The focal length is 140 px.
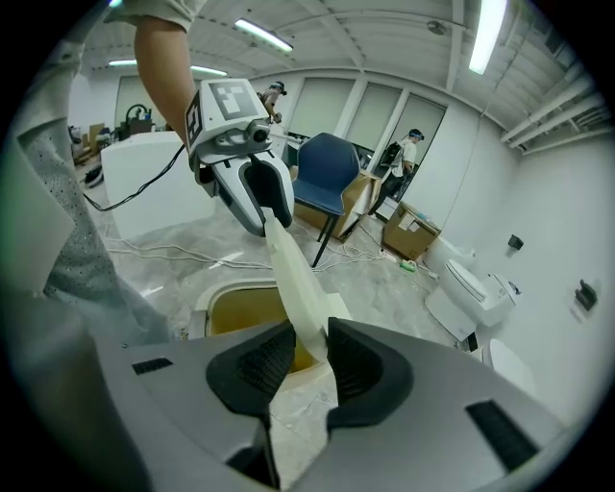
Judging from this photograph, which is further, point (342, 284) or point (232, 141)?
point (342, 284)

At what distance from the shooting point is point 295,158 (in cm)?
267.8

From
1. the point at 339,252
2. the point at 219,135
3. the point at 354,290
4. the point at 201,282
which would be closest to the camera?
the point at 219,135

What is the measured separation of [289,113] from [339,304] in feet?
16.25

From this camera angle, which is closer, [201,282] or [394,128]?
[201,282]

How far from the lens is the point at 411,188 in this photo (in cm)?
236.2

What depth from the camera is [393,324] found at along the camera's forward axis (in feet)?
2.87

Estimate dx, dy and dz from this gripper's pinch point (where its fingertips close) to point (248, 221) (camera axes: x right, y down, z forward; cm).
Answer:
(-6.4, -8.4, 5.2)

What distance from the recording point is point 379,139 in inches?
97.03

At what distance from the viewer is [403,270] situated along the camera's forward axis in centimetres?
151.0

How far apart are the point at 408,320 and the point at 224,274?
133.0 cm

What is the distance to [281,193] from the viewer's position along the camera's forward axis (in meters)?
0.19

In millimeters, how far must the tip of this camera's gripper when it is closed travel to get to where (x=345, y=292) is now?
937

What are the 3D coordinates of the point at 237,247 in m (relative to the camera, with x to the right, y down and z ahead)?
(-0.505, -0.009, 0.955)

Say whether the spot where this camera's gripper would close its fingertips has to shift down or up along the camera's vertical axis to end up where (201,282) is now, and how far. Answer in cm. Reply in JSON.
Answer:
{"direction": "down", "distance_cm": 13.1}

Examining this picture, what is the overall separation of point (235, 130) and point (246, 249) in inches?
36.44

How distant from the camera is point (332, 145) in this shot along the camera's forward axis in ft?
3.24

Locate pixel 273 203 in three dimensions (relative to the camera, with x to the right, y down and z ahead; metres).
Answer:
(-0.055, -0.068, 0.209)

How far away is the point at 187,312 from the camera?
1.771 ft

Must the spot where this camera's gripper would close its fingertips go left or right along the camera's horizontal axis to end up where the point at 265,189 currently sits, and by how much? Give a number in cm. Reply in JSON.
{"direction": "left", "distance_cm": 6.3}

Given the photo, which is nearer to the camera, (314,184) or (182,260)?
(182,260)

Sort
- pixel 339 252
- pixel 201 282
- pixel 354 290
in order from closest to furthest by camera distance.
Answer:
pixel 201 282
pixel 354 290
pixel 339 252

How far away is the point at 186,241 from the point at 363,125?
146.28 inches

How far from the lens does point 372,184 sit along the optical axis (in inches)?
44.39

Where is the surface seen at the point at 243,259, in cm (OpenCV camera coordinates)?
(-43.2, 7.2, 89.5)

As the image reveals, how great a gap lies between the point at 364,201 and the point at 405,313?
0.99 meters

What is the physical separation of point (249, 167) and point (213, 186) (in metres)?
0.06
